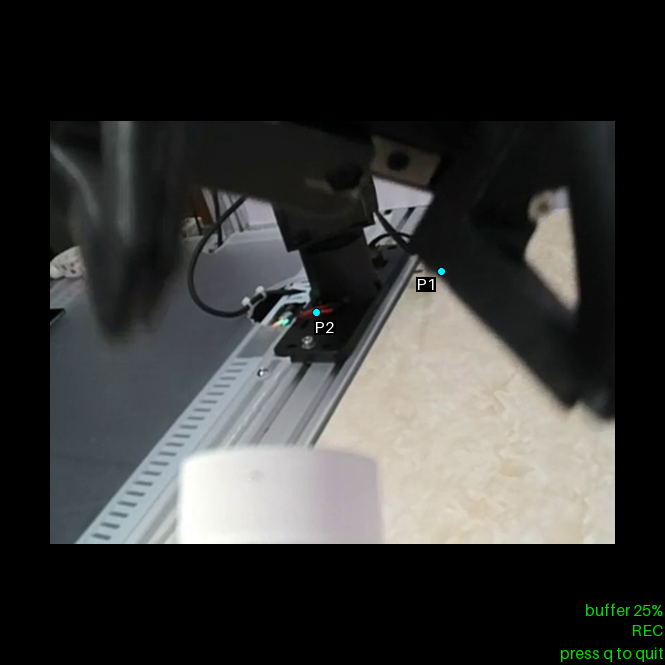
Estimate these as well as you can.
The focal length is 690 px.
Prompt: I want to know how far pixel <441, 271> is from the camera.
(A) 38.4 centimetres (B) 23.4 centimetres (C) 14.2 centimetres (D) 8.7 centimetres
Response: (C)

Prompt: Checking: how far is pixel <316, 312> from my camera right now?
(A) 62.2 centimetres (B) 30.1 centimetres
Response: (A)

